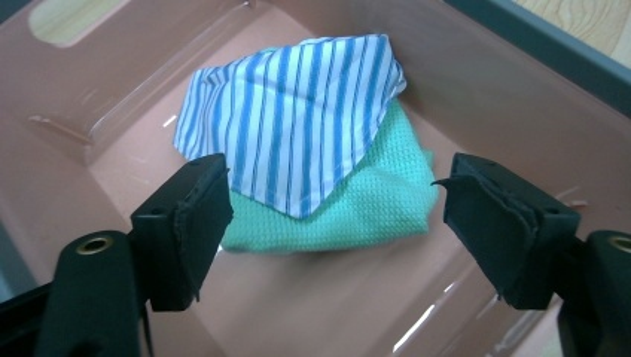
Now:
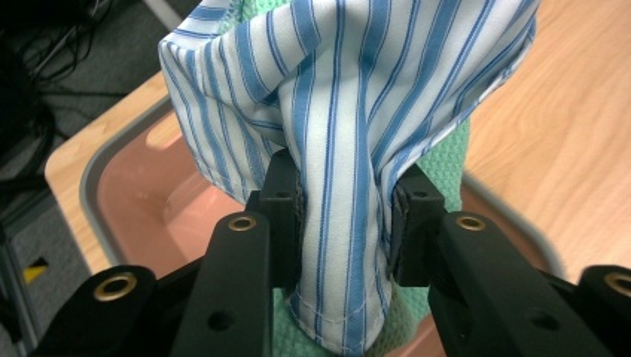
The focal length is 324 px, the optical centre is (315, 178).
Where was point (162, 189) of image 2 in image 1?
[78, 116]
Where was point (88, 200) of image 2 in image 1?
out of view
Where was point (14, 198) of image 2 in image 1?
out of view
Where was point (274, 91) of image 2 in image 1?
moved
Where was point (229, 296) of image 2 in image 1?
on the gripper
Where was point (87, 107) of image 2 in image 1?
hidden
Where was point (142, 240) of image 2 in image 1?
[35, 177]
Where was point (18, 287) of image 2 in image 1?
out of view
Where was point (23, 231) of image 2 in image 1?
out of view
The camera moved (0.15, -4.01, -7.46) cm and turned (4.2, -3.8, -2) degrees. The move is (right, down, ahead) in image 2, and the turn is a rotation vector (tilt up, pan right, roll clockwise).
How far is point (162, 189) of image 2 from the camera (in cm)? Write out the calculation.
Same point in image 1: (78, 116)
Lens distortion: small
Without the rotation = (78, 116) rotated by (-4.2, 3.8, 2) degrees = (114, 135)
Disparity in y = 135 - 189 = -54 px
Pixels from centre = 135 - 178 = -43 px
Depth = (focal length * move down - pixels from centre * move ahead) / disparity = (324 * (-4.01) - (-43) * (-7.46)) / (-54) = (-1299.24 - 320.78) / (-54) = -1620.02 / (-54) = 30.0 cm
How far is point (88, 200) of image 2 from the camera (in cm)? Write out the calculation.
Same point in image 1: out of view, so can't triangulate
Depth by eye ≈ 22.6 cm
